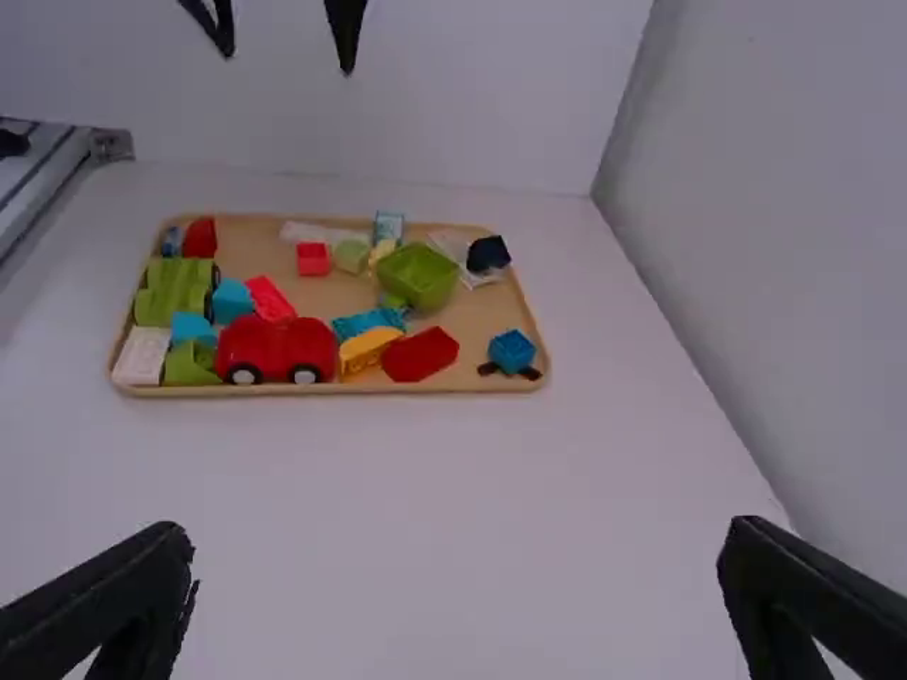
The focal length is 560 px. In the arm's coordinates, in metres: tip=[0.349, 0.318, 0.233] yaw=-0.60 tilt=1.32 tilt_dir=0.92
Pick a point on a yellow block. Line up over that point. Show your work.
Yellow block: at (360, 353)
Where the gripper would land: below the picture
Offset right in the picture ≈ -0.043 m
Offset up in the picture ≈ 0.300 m
Picture right, in the arm's axes = (cos(yaw), sin(yaw)) = (cos(-0.60), sin(-0.60)) = (0.825, -0.565)
Picture up, in the arm's axes = (-sin(yaw), cos(yaw)) = (0.565, 0.825)
Move = offset right × picture right + offset up × picture up = -0.043 × (0.825, -0.565) + 0.300 × (0.565, 0.825) = (0.134, 0.272) m
Target = tip + move = (0.349, 0.318) + (0.134, 0.272) = (0.483, 0.590) m
Distance to move = √(0.134² + 0.272²) = 0.303 m
Lined up before the move (within 0.02 m)? 0.303 ≥ 0.02, so no
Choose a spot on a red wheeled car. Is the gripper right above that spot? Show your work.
Red wheeled car: at (294, 350)
Where the gripper would land: below the picture
Offset right in the picture ≈ -0.097 m
Offset up in the picture ≈ 0.295 m
Picture right, in the arm's axes = (cos(yaw), sin(yaw)) = (cos(-0.60), sin(-0.60)) = (0.825, -0.565)
Picture up, in the arm's axes = (-sin(yaw), cos(yaw)) = (0.565, 0.825)
Move = offset right × picture right + offset up × picture up = -0.097 × (0.825, -0.565) + 0.295 × (0.565, 0.825) = (0.087, 0.298) m
Target = tip + move = (0.349, 0.318) + (0.087, 0.298) = (0.436, 0.616) m
Distance to move = √(0.087² + 0.298²) = 0.310 m
Lined up (within 0.02 m)? 0.310 ≥ 0.02, so no
